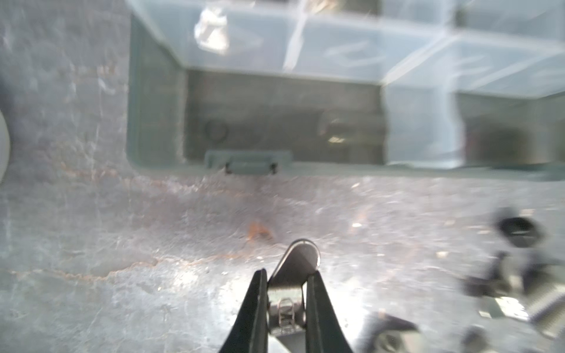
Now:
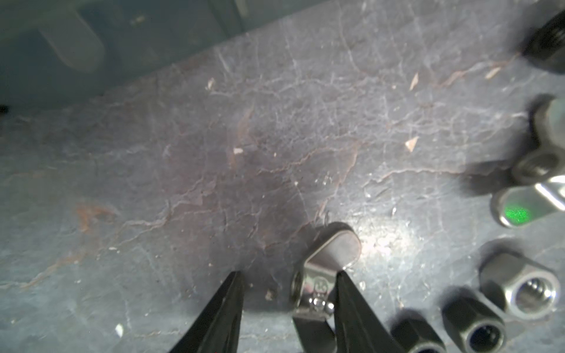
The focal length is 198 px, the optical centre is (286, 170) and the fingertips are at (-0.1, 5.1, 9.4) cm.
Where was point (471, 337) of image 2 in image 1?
out of view
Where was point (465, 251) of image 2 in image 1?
[456, 328]
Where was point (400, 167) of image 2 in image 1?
[434, 265]
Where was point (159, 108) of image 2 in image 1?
[325, 186]
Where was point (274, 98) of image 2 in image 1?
[384, 205]
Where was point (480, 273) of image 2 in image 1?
[461, 346]
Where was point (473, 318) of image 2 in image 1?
out of view
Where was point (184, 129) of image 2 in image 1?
[333, 203]
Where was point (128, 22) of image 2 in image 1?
[327, 138]
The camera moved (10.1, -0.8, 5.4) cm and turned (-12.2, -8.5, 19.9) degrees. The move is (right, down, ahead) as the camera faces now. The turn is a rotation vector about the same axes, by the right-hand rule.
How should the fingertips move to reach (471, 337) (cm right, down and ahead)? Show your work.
Match in image 1: out of view, so can't triangulate
Depth ≈ 9.5 cm
Right of the camera ≈ 9.0 cm
Down from the camera ≈ 7.6 cm
From the fingertips = (right, down, depth) − fingertips = (9.0, 7.6, 9.5) − (-0.1, 5.1, 9.4) = (9.1, 2.5, 0.1) cm
Between the fingers? no
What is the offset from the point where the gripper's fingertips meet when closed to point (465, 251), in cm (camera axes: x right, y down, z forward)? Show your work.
Match in image 1: (456, 328)
Lens distortion: small
Without the rotation = (456, 328) rotated by (12.2, 8.5, -19.9) degrees = (532, 217)
Disparity in x = 532 − 465 = 67 px
Pixels from centre = 532 − 286 = 246 px
Depth = (focal length × move right − pixels from centre × move ahead) ÷ disparity = (198 × 10.1 − 246 × 5.4) ÷ 67 = (1999.8 − 1328.4) ÷ 67 = 671.4 ÷ 67 = 10.0 cm
Right of the camera ≈ 9.1 cm
Down from the camera ≈ 3.9 cm
From the fingertips = (right, down, depth) − fingertips = (9.1, 3.9, 10.0) − (-0.1, 5.1, 9.4) = (9.2, -1.2, 0.6) cm
Between the fingers? no
